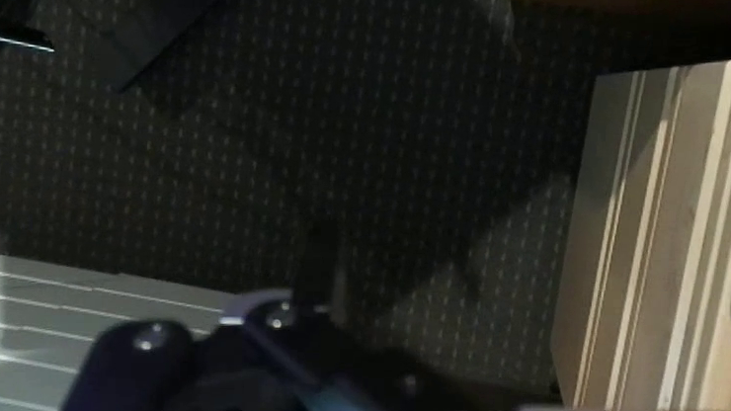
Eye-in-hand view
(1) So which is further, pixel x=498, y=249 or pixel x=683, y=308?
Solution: pixel x=498, y=249
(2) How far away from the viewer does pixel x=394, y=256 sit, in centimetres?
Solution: 113.5 cm
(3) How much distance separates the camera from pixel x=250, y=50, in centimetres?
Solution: 112.3 cm
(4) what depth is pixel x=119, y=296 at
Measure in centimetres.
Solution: 96.1 cm
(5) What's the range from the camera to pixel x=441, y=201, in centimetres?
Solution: 110.5 cm
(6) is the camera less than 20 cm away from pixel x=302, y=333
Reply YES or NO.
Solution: YES
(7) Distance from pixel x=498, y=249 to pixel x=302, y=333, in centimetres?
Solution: 101.0 cm
